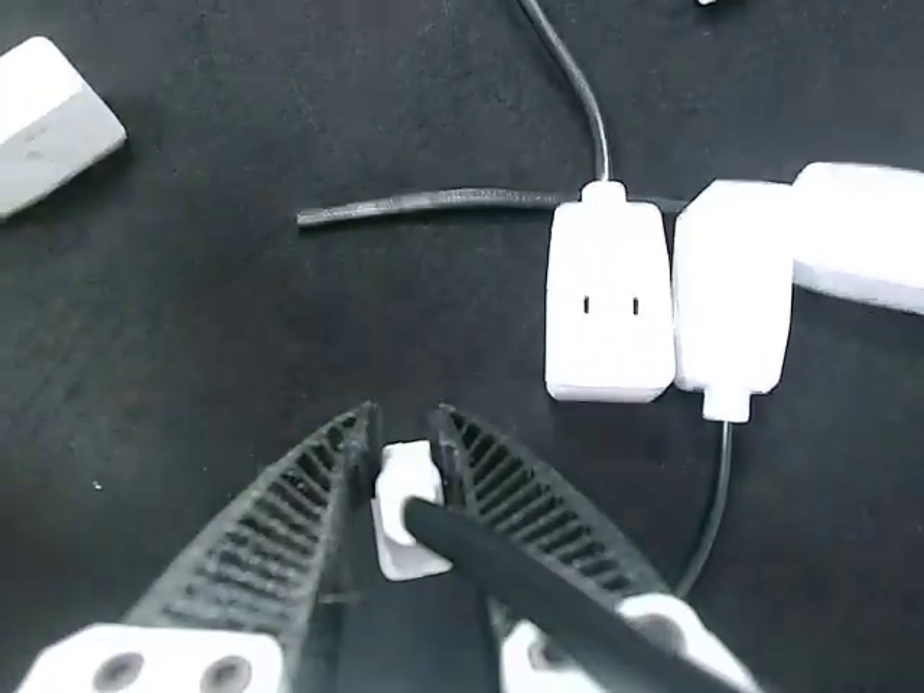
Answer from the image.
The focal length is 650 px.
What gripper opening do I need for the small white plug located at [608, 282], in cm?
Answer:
3.0 cm.
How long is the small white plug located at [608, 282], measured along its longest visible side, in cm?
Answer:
5.9 cm.
